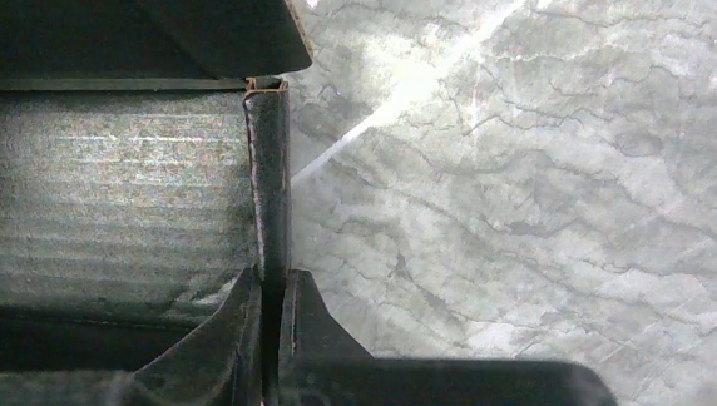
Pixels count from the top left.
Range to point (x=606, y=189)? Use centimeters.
14.5 centimeters from the camera.
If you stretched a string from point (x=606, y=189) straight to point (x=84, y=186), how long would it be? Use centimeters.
Roughly 14.0 centimeters.
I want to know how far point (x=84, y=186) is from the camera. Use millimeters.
148 millimeters.
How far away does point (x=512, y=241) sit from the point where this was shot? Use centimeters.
It's about 15.0 centimeters away.
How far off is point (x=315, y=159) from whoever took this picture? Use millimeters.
Depth: 147 millimeters.
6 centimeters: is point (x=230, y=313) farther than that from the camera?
yes
